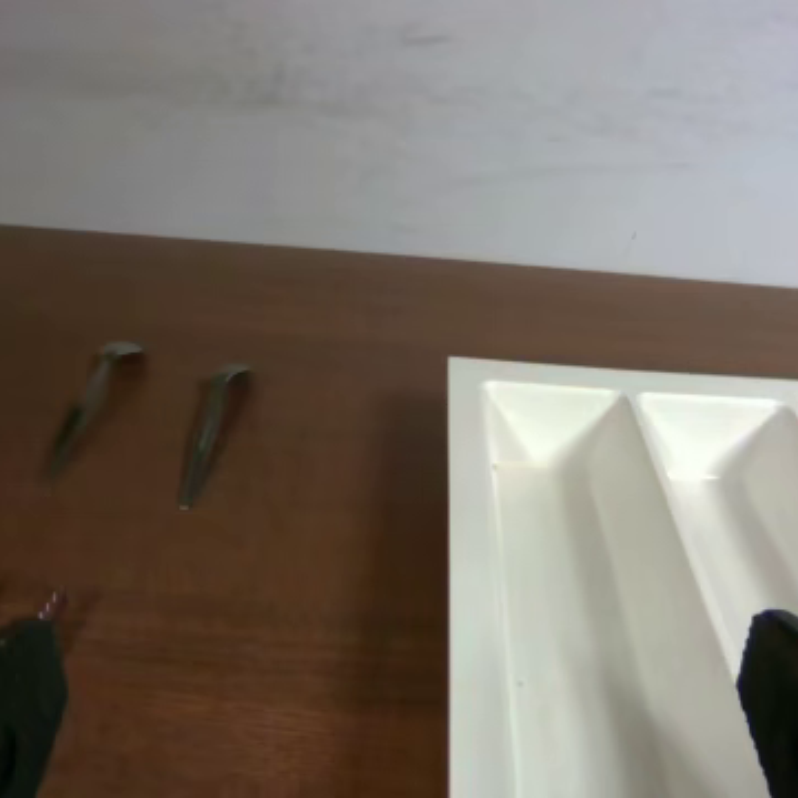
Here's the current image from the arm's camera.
What distance lies between the metal spoon @ [118, 351] and the tips of the gripper?
a: 84.2 centimeters
b: 40.9 centimeters
c: 19.9 centimeters
b

